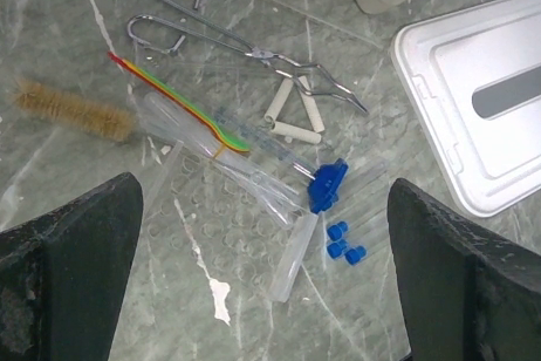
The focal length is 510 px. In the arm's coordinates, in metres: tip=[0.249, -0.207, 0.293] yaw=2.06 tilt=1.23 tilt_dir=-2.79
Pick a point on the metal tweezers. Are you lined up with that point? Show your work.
Metal tweezers: pixel (239, 45)
Going straight down, the gripper lands at: (146, 249)
Offset right in the picture ≈ 0.067 m
Offset up in the picture ≈ 0.189 m
Picture right, in the arm's axes = (cos(yaw), sin(yaw)) = (cos(2.06), sin(2.06)) = (-0.470, 0.883)
Picture up, in the arm's axes = (-sin(yaw), cos(yaw)) = (-0.883, -0.470)
Move = offset right * picture right + offset up * picture up = 0.067 * (-0.470, 0.883) + 0.189 * (-0.883, -0.470) = (-0.198, -0.030) m
New position = tip + move = (0.249, -0.207) + (-0.198, -0.030) = (0.051, -0.237) m
Distance to move = sqrt((-0.198)^2 + (-0.030)^2) = 0.200 m
Lined up (within 0.02 m)? 0.200 >= 0.02, so no
